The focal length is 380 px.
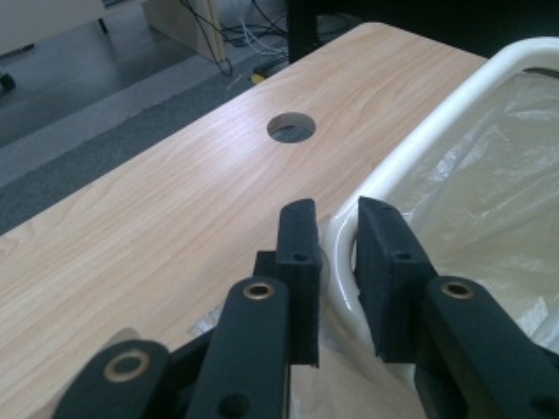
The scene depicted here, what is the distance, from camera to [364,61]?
1.489 ft

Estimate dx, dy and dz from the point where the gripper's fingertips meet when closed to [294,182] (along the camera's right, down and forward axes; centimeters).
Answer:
(-0.2, -3.1, 22.2)

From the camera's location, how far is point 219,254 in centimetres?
29.3

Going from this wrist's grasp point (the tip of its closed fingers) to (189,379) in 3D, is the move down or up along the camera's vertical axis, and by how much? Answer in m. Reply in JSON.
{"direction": "down", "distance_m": 0.023}

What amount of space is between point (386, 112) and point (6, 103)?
165.6cm

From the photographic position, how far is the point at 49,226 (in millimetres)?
324

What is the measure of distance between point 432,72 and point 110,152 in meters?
1.14

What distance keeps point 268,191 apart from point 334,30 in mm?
1467

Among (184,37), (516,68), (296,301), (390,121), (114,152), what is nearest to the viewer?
(296,301)

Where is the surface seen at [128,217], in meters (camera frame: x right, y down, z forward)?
(-0.126, 0.007, 0.323)

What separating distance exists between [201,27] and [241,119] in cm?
128.6

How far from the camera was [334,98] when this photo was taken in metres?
0.41

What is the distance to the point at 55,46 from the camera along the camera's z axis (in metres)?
1.78

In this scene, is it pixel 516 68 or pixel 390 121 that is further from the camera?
pixel 390 121

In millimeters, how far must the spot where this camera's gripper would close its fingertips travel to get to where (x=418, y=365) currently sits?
46

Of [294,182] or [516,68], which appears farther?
[294,182]

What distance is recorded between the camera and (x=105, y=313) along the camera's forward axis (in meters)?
0.27

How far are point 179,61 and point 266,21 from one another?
44.8 centimetres

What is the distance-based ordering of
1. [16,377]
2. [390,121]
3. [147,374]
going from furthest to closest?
[390,121], [16,377], [147,374]

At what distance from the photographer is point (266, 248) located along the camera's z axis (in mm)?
292

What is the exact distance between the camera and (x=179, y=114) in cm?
140.2

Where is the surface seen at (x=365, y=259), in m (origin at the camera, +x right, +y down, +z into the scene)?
(0.021, 0.012, 0.090)

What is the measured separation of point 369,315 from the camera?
86 millimetres

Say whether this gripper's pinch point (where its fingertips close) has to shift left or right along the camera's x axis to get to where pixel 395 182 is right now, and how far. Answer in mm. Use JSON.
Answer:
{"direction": "right", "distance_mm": 20}

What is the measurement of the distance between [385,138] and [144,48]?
1693 mm

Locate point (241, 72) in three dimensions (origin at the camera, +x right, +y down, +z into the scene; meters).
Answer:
(-0.152, -0.561, 1.557)

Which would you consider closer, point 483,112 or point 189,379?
point 189,379
